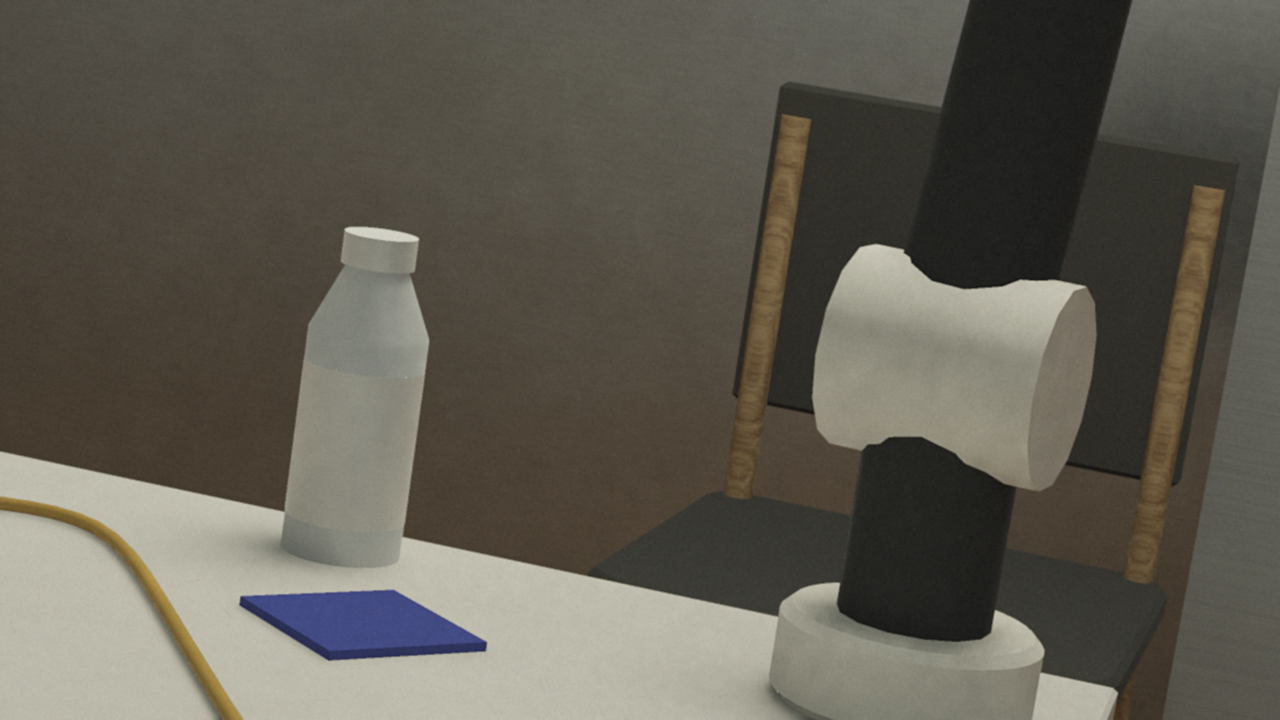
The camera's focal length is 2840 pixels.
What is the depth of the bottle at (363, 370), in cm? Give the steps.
Physical span ~ 13.7 cm
Endpoints: (337, 565), (382, 229)
Span in the image = sqrt((382 - 337)**2 + (565 - 229)**2) = 339 px
Depth = focal length * physical span / span in the image = 2840 * 13.7 / 339 = 114.8 cm
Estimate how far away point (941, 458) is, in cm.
102.1
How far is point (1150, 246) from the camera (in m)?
2.53
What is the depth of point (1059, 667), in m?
2.23
